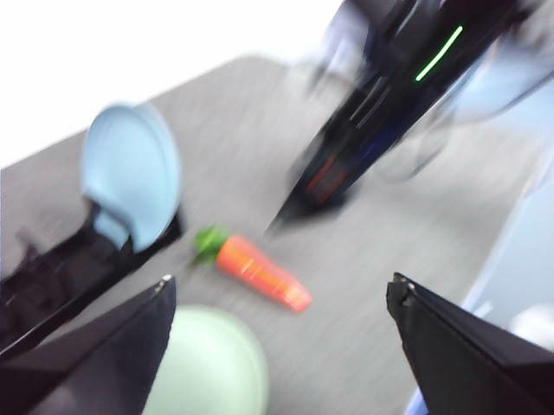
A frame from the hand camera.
the carrot at (260, 271) sideways distance from gripper ... 3.0 centimetres to the left
Vertical fingertip aim correction toward the green plate at (209, 367) (wrist cam) ... down
the green plate at (209, 367) lateral offset from the gripper axis ... 8.4 centimetres to the left
fingertip approach offset of the carrot at (260, 271) ... 34.7 centimetres
